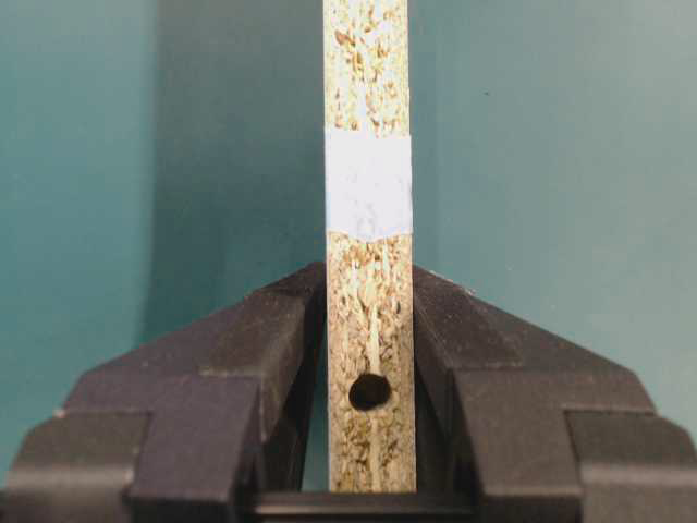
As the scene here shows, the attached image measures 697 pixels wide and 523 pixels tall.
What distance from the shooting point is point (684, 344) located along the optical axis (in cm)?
17.7

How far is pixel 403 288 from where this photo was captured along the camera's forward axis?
0.464 ft

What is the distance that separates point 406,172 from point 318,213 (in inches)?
1.50

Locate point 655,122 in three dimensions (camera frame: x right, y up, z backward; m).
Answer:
(0.083, 0.035, -0.179)

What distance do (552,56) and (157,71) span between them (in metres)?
0.101

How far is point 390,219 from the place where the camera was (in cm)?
14.1

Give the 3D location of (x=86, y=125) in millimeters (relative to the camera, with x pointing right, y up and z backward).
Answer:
(-62, 33, -172)

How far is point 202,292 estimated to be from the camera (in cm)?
17.1

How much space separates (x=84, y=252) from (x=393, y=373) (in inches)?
3.29

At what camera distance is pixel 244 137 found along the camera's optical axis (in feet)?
0.570

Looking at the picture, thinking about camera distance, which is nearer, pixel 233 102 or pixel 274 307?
pixel 274 307

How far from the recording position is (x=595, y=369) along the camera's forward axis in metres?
0.084

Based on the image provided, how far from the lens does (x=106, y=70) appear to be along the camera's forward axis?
173mm

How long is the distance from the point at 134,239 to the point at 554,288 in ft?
0.349

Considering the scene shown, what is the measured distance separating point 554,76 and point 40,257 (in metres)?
0.137

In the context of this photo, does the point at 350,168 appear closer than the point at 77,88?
Yes

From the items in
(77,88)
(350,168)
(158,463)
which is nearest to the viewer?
(158,463)

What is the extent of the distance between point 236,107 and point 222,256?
0.038 metres

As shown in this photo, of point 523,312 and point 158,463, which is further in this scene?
point 523,312

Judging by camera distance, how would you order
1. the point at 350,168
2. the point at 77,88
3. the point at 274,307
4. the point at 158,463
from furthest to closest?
the point at 77,88
the point at 350,168
the point at 274,307
the point at 158,463

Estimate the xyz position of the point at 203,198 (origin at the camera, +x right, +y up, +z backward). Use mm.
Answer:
(-33, 15, -173)

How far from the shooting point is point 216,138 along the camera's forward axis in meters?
0.173

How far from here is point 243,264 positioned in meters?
0.172
